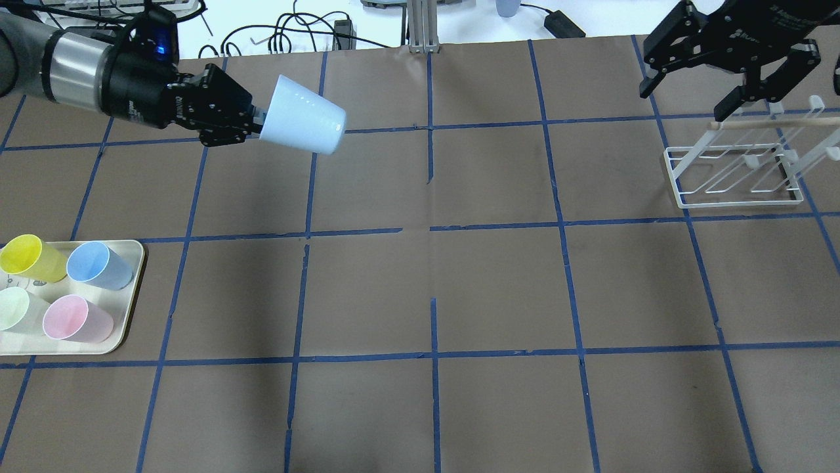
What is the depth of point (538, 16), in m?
1.201
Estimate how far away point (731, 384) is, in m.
0.741
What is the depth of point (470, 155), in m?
0.947
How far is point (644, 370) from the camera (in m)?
0.756
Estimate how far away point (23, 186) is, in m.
0.987
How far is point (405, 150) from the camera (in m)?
0.961
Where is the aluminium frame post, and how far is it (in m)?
(422, 31), 1.008 m
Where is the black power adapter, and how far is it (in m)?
(560, 25), 1.155 m
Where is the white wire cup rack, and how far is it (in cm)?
(735, 172), 88.1 cm
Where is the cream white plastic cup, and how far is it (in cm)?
(22, 311), 78.2 cm
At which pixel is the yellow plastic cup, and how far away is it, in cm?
(29, 255), 85.3 cm
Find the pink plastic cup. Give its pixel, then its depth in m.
(66, 316), 0.805 m
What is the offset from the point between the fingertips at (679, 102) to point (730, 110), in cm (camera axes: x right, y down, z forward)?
4.4, 1.4, -2.0
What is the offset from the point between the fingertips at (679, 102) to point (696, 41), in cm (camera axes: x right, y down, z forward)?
-1.4, -4.6, -5.5
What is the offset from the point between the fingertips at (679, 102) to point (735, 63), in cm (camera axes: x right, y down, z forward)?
1.6, -1.8, -7.0
